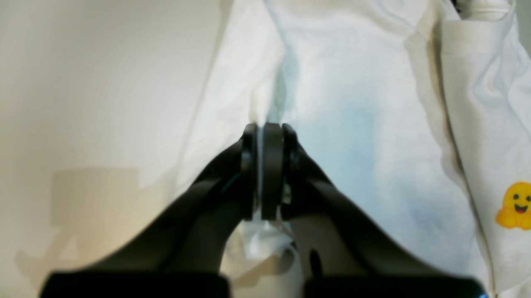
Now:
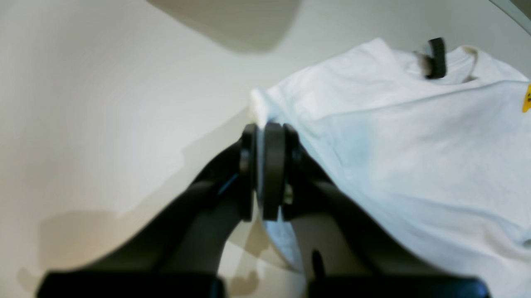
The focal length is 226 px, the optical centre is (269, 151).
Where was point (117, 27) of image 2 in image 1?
out of view
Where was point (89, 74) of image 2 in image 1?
[97, 43]
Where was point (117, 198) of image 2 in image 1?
[132, 197]
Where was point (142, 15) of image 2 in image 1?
out of view
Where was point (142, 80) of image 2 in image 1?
[161, 54]
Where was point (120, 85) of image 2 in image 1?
[135, 58]
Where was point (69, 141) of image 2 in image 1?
[75, 126]
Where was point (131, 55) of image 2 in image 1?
[147, 21]
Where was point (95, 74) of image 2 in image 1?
[105, 44]
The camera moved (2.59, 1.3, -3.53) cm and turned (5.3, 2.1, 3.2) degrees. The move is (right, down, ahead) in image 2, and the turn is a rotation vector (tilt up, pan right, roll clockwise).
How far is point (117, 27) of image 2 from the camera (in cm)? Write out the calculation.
Same point in image 1: out of view, so can't triangulate
Depth: about 21.7 cm
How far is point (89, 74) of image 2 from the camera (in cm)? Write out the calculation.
Same point in image 1: (97, 43)
Lens distortion: small
Corrected for the turn = (97, 43) rotated by (-5.3, -2.1, -3.2) degrees = (85, 75)
Parallax in x = 85 - 89 = -4 px, too small to triangulate
Depth: about 20.0 cm
